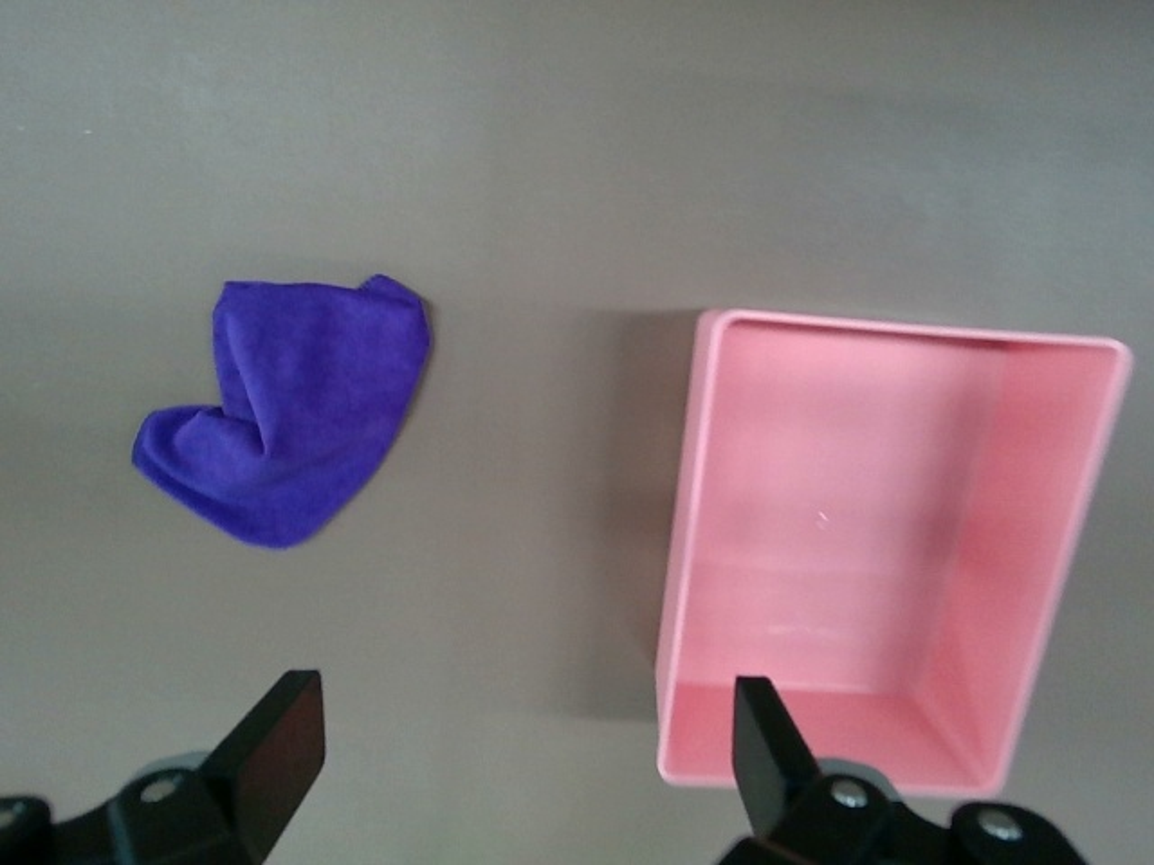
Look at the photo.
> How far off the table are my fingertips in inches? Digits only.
13.5
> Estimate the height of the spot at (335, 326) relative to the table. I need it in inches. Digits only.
0.6
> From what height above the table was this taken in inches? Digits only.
19.1
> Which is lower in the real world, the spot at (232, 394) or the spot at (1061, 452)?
spot at (232, 394)
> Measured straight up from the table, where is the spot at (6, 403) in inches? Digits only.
0.0
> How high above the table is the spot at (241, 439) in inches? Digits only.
1.3
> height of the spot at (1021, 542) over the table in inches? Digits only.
2.5
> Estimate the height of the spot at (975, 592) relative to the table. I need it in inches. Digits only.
1.3
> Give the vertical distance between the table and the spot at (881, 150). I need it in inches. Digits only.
0.0
